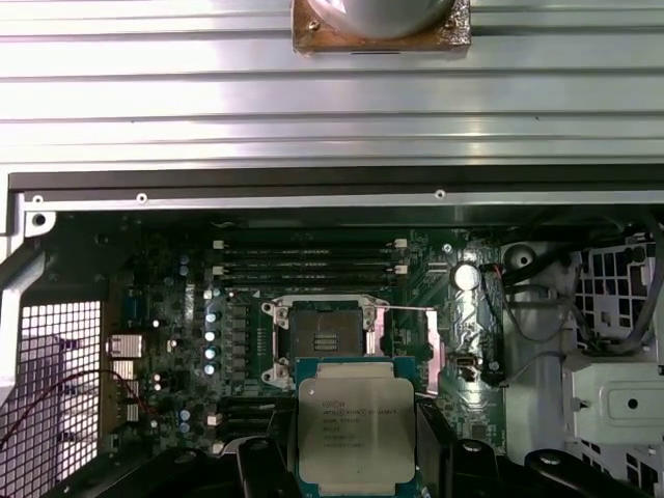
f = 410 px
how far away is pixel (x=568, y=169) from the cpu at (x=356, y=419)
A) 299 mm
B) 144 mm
B
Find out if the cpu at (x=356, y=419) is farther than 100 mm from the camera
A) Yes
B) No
A
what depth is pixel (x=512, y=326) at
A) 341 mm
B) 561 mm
A
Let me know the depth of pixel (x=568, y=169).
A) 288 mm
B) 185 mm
B
